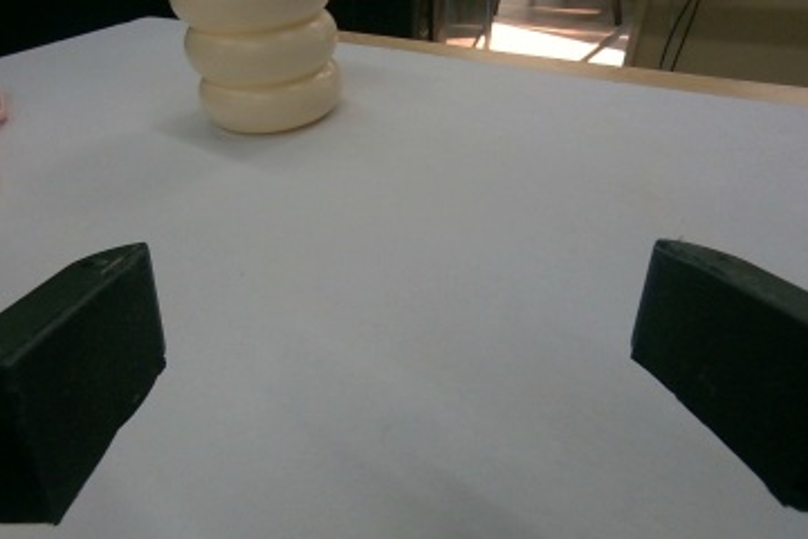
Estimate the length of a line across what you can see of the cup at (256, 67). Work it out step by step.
True size ≈ 9.5 cm
Opposite edges: (194, 67), (337, 67)
Size in pixels = 337 - 194 = 143 px
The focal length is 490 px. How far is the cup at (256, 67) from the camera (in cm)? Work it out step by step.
Depth = focal length × true size / size in pixels = 490 × 9.5 / 143 = 32.6 cm
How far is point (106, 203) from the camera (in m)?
0.280
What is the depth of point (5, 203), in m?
0.289
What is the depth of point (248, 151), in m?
0.317
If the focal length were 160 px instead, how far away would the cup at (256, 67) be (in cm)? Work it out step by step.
Depth = focal length × true size / size in pixels = 160 × 9.5 / 143 = 10.6 cm
